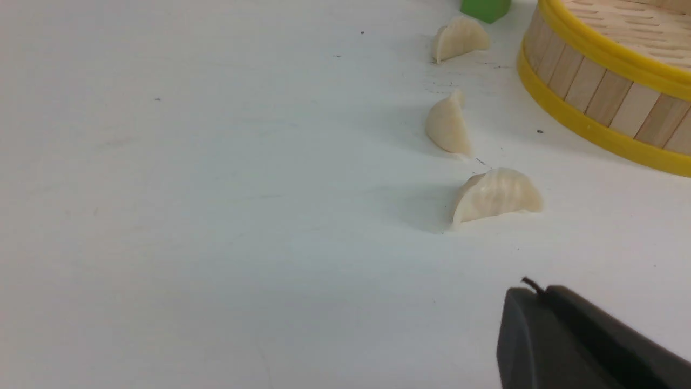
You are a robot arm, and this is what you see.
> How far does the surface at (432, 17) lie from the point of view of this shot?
458 mm
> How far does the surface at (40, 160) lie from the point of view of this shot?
279 mm
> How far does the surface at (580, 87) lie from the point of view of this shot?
333 mm
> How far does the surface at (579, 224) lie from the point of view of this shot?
280 mm
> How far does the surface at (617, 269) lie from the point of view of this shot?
259 mm
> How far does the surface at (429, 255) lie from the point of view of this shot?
255 mm
